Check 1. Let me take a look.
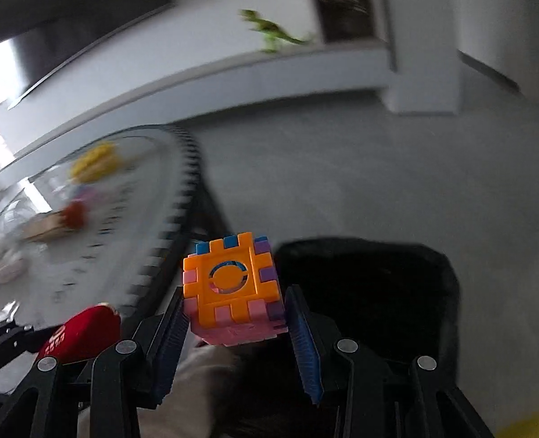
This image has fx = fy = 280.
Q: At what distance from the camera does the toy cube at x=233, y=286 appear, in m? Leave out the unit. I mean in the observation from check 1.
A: 0.098
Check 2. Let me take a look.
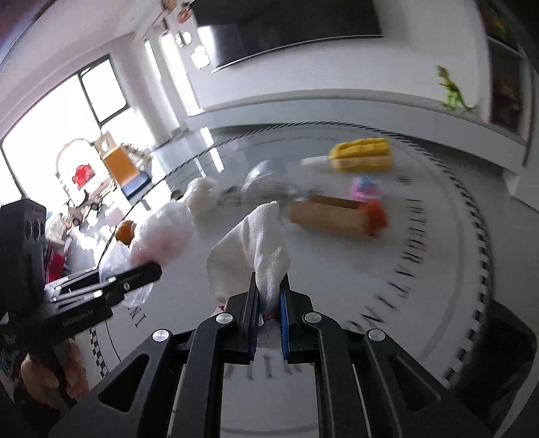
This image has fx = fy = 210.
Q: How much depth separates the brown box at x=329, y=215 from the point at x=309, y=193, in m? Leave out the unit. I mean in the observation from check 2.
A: 0.105
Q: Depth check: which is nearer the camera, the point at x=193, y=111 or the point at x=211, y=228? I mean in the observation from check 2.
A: point at x=211, y=228
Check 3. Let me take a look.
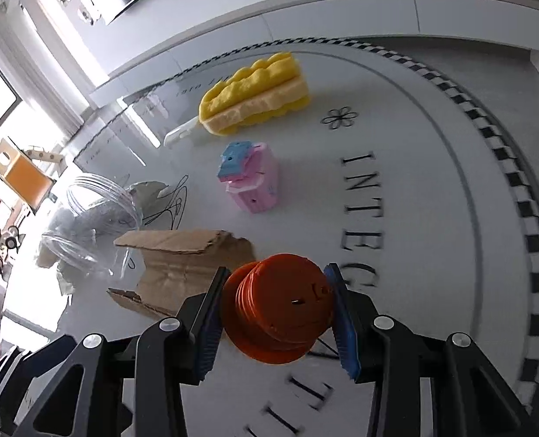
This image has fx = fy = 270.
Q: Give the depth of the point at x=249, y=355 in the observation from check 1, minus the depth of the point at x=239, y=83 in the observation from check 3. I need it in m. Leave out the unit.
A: 0.158
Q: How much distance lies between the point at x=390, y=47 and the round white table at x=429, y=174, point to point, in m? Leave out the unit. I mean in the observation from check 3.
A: 1.310
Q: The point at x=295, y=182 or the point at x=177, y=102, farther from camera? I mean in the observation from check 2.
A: point at x=177, y=102
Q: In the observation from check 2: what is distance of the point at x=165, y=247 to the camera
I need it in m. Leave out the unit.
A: 0.187
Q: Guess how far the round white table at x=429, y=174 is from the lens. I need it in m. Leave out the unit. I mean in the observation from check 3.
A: 0.152
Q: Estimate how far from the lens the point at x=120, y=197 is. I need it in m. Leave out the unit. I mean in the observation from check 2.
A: 1.971
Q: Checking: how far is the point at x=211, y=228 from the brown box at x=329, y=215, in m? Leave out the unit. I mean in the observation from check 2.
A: 0.195
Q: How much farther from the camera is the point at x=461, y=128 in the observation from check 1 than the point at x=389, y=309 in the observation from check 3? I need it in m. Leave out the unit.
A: 0.931
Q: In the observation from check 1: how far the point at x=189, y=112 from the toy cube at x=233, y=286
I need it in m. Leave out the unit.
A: 1.384
